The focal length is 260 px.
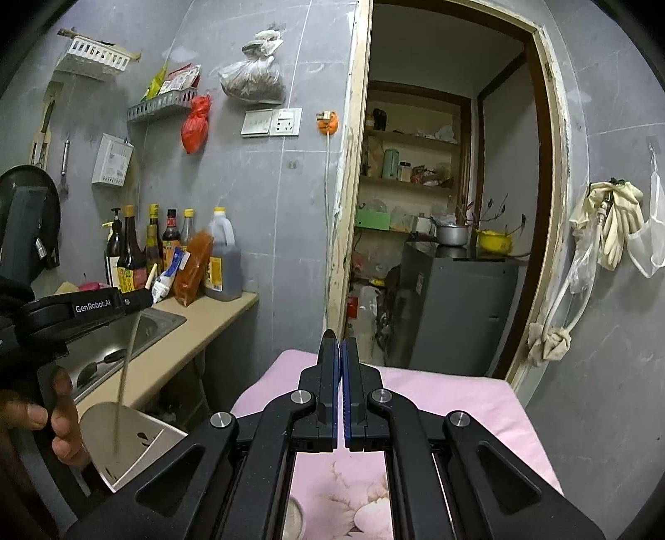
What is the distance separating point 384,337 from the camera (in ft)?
5.582

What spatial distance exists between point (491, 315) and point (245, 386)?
1119 mm

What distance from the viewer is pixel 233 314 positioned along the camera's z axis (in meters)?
0.587

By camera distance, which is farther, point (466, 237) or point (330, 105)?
point (466, 237)

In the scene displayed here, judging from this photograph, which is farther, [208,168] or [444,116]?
[444,116]

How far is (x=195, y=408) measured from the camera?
0.678 m

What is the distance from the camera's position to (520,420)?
0.295 meters

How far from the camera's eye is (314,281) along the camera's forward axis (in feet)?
2.317

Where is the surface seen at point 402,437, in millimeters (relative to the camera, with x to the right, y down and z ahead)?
(18, 42, 57)

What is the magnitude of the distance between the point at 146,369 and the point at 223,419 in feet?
1.322

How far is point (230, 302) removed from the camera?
0.646 meters

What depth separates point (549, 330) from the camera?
560 millimetres

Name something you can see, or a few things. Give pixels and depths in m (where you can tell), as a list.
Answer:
- chopstick (125, 373)
- perforated steel utensil holder (136, 452)
- grey cabinet (456, 307): 1.041 m
- pink table (437, 395): 0.370 m

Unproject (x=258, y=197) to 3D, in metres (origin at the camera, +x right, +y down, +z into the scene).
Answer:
(-0.208, -0.229, 0.658)

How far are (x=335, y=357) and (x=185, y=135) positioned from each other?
75.5cm

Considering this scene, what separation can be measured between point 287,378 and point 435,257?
829mm

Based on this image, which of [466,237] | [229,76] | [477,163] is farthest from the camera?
[477,163]

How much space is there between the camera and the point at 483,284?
100.9 cm
